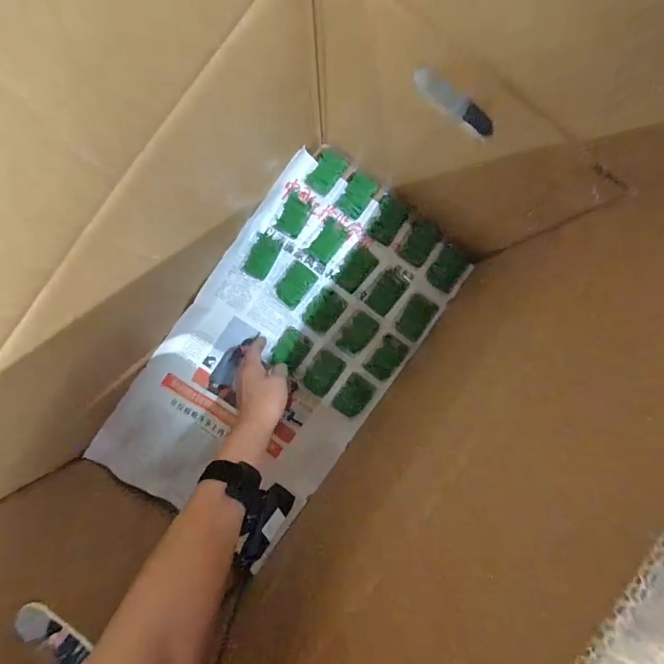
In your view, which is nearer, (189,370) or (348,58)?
(348,58)

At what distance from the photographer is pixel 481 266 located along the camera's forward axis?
1.774ft

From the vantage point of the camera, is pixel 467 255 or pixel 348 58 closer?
pixel 348 58

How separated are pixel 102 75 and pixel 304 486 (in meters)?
0.573

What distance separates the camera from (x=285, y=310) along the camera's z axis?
22.31 inches

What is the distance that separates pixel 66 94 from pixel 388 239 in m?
0.420

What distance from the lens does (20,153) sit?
0.650 ft

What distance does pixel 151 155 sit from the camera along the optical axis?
0.283 meters

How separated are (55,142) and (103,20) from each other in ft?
0.226

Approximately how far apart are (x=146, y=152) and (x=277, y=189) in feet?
0.969

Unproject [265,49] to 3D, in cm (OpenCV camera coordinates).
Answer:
(-5.5, -23.7, 31.6)

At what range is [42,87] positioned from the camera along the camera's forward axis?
0.618ft

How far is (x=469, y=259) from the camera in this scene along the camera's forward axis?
0.545m

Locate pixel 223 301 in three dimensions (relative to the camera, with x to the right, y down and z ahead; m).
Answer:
(-0.161, -0.046, 0.568)

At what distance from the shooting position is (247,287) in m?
0.568

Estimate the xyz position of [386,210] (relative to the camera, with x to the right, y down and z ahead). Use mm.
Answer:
(81, -178, 556)

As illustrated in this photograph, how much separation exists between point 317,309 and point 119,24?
0.397m

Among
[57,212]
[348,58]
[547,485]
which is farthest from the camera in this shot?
[547,485]

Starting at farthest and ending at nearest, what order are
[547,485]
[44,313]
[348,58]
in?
[547,485] > [348,58] > [44,313]

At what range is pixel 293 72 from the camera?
0.379m

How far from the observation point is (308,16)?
13.16 inches

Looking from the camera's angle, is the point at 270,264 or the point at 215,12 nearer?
the point at 215,12

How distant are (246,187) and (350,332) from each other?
245 mm
